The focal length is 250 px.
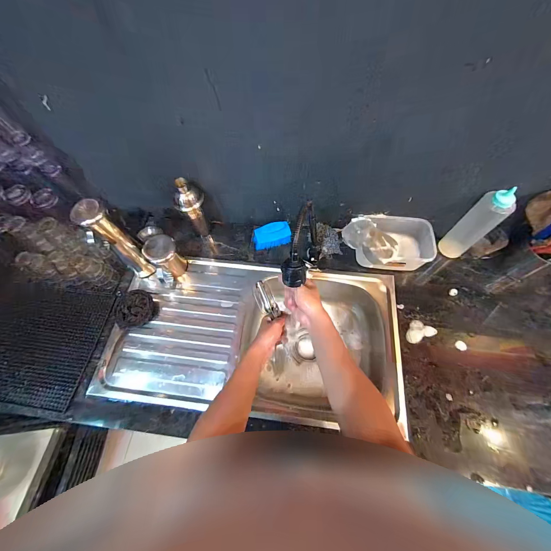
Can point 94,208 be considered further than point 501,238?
No

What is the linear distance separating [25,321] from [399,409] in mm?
1037

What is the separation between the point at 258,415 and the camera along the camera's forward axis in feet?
1.867

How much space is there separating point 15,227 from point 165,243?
386 mm

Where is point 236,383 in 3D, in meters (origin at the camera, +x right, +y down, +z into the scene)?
(-0.074, 0.208, 0.485)

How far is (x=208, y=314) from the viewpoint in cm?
70.7

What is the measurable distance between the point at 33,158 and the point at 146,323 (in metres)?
0.495

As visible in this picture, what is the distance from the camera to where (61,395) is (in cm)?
60.8

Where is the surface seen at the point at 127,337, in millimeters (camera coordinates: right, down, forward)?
(-384, 162, 656)

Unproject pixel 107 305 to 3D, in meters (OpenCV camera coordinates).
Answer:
(-0.469, 0.084, 0.705)

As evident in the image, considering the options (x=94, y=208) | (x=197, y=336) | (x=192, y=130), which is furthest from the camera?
(x=192, y=130)

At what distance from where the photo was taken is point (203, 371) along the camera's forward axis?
627 millimetres

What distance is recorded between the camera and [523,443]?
54.5 cm

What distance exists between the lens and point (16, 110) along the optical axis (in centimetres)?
56.3

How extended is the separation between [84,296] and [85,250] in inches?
5.18

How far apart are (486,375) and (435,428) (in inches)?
7.11

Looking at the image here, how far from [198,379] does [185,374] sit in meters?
0.034

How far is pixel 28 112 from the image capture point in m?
0.576

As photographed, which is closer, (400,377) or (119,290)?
(400,377)

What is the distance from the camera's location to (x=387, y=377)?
2.034ft

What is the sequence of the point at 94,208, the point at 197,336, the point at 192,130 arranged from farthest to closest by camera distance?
the point at 192,130 → the point at 197,336 → the point at 94,208

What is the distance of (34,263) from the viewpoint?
64.7 cm
